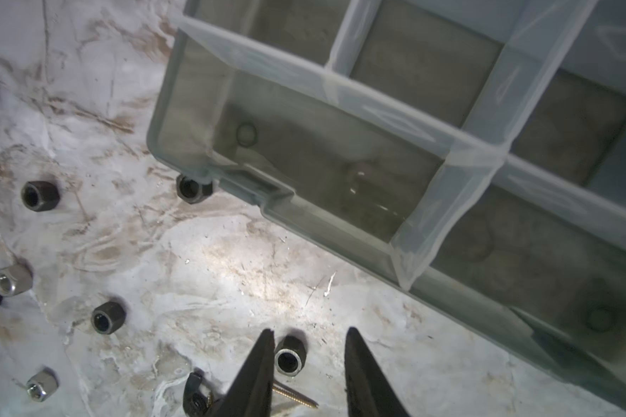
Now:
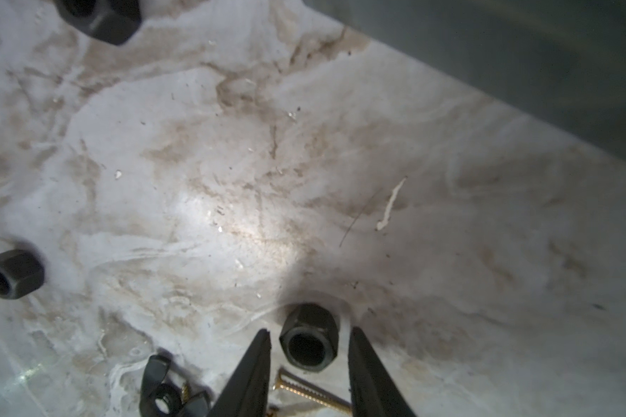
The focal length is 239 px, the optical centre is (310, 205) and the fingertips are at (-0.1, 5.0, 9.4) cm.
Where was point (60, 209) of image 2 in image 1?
[147, 278]
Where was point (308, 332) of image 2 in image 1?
[289, 352]
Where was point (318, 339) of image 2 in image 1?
[294, 356]
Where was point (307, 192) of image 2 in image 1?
[289, 275]
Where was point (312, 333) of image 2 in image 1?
[291, 352]
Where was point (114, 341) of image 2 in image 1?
[164, 363]
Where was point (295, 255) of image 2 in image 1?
[283, 308]
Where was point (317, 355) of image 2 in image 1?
[293, 366]
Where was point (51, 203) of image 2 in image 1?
[142, 275]
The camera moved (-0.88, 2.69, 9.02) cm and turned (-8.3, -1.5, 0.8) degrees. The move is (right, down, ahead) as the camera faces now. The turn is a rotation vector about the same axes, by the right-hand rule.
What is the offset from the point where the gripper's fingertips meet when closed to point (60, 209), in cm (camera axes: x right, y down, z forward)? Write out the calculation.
In image 1: (147, 278)
Lens distortion: small
With the camera's turn undone = (147, 278) rotated by (8.3, 1.5, -0.8) degrees = (162, 243)
Disparity in x = 162 - 60 = 102 px
Pixels from centre = 162 - 310 = -148 px
Depth = (focal length * move right - pixels from centre * move ahead) / disparity = (239 * (-0.88) - (-148) * 9.02) / 102 = (-210.32 - (-1334.96)) / 102 = 1124.64 / 102 = 11.0 cm
Right of the camera = (x - centre x) * depth / focal length = (60 - 310) * 11.0 / 239 = -11.5 cm
Down from the camera = (y - centre y) * depth / focal length = (209 - 205) * 11.0 / 239 = 0.2 cm
From the fingertips = (right, down, depth) - fingertips = (-11.5, 0.2, 11.0) - (-0.1, 5.0, 9.4) = (-11.4, -4.8, 1.6) cm
Would closing now pinch that exact spot? no
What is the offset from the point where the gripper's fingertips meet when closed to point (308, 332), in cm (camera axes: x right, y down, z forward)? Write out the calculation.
In image 1: (289, 352)
Lens distortion: small, but non-square pixels can throw off triangulation
Estimated depth ~ 8.8 cm
Right of the camera ~ -0.1 cm
Down from the camera ~ 4.4 cm
From the fingertips = (right, down, depth) - fingertips = (-0.1, 4.4, 8.8) - (-0.1, 5.0, 9.4) = (0.0, -0.6, -0.6) cm
Would closing now pinch that exact spot? yes
